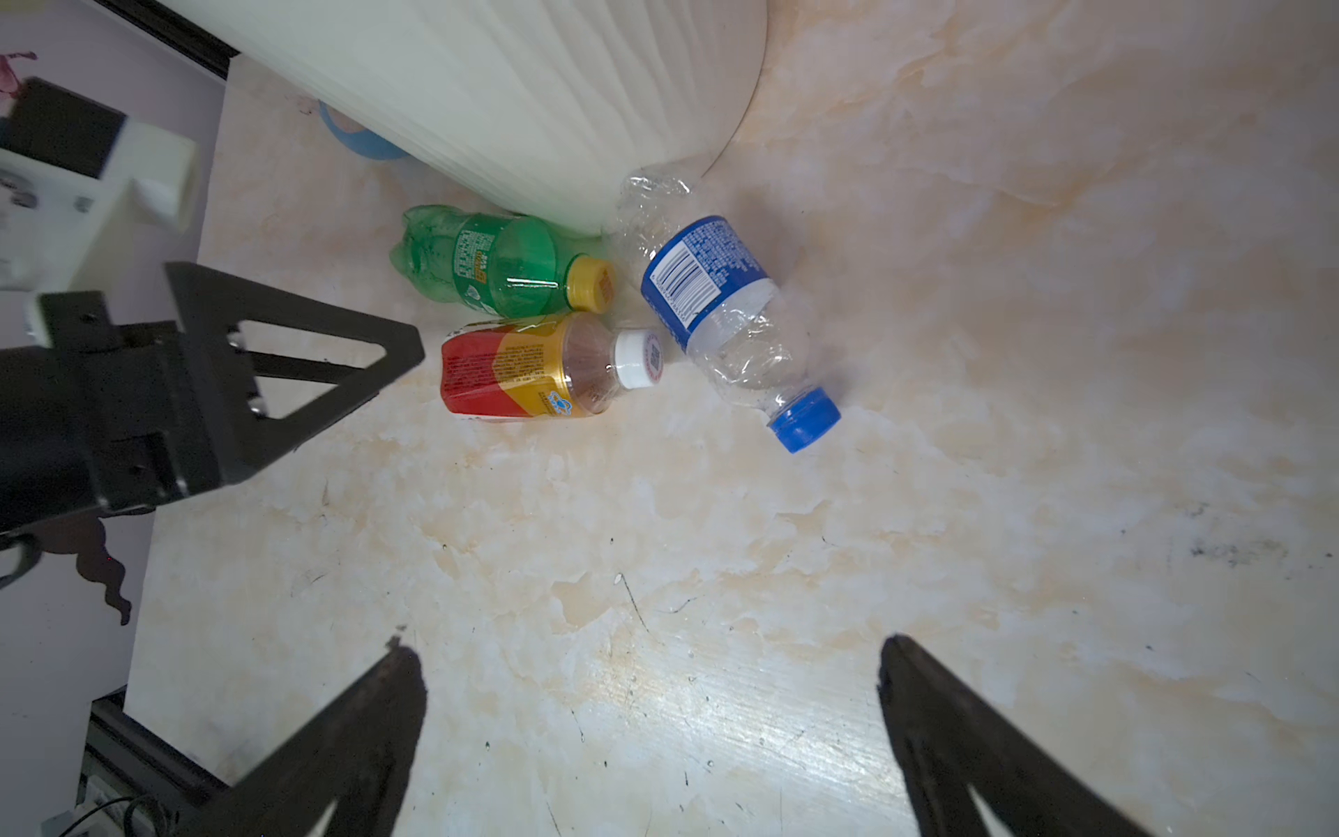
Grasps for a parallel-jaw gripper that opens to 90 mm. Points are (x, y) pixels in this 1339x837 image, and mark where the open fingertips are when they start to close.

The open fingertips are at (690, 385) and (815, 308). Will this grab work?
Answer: Yes

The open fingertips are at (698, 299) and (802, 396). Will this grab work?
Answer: No

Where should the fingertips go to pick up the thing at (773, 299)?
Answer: [[692, 392], [810, 295]]

